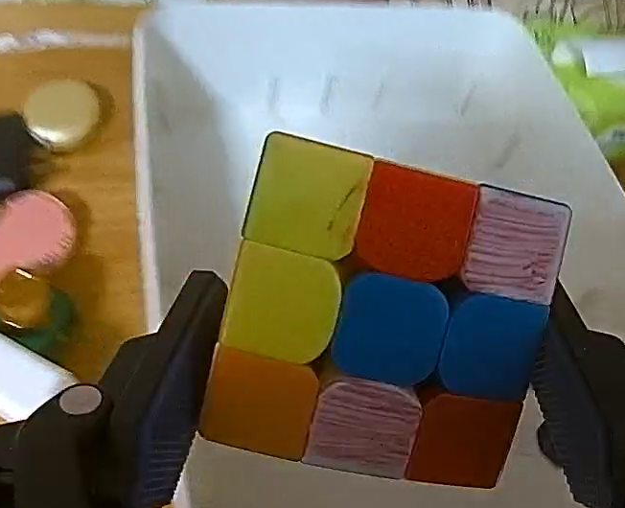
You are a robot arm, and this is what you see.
Operator: Please report the distance between the lens and point x=474, y=113.
Robot: 40.3 centimeters from the camera.
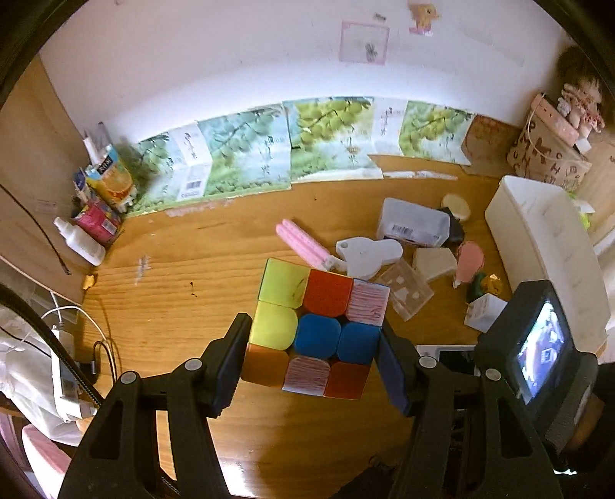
Operator: Please report the distance between the lens and point x=185, y=197.
Robot: 36.9 centimeters from the camera.
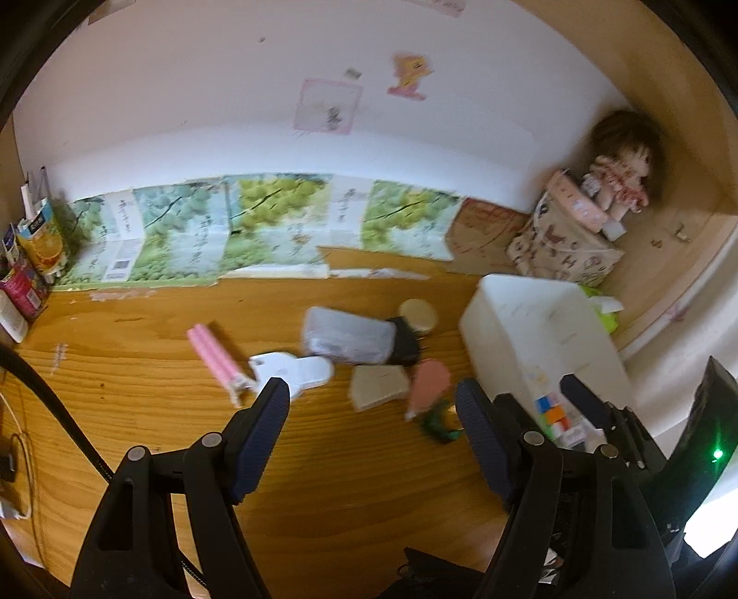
Operator: Please report the distance between the lens and point x=258, y=426.
Robot: 8.2 centimeters from the camera.
